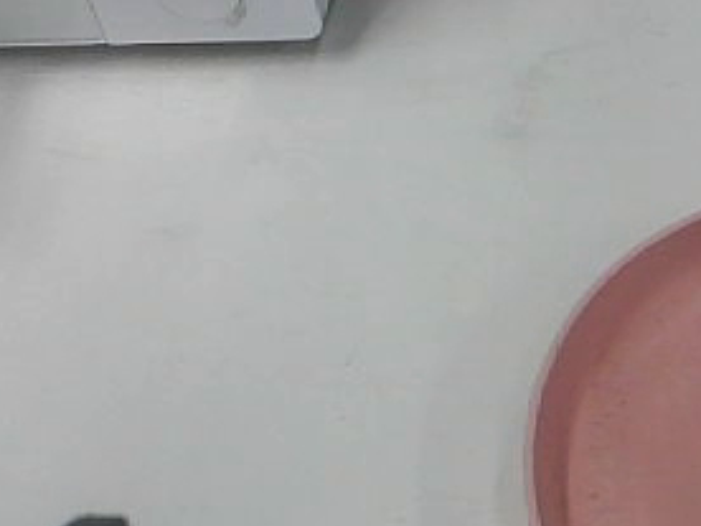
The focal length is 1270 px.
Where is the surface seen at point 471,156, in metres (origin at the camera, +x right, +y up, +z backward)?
(0.047, 0.042, -0.494)

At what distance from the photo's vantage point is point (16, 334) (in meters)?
0.47

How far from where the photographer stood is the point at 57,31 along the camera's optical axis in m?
0.55

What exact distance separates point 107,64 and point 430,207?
0.17m

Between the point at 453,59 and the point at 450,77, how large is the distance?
0.47 inches

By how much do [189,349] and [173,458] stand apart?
45mm

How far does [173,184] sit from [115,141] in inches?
1.55

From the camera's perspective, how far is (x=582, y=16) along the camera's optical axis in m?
0.54

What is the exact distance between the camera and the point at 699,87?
49.8 cm

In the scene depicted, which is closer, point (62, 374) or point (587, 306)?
point (587, 306)

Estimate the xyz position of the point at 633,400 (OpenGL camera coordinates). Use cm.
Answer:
(9.0, -4.4, -39.6)

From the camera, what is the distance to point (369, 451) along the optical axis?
41.3 cm

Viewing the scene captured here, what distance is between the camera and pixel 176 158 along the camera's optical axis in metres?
0.52

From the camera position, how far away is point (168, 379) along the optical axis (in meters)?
0.45

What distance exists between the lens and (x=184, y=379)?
446mm

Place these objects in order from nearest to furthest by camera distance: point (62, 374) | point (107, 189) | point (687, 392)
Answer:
point (687, 392)
point (62, 374)
point (107, 189)

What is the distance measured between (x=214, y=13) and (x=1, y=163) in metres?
0.11

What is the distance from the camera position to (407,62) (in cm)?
53.7

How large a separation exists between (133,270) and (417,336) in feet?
0.38

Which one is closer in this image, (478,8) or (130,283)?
(130,283)

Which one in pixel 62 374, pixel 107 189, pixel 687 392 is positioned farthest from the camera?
pixel 107 189

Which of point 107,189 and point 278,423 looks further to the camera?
point 107,189

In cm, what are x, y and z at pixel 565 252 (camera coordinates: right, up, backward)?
(7.7, 0.4, -45.3)
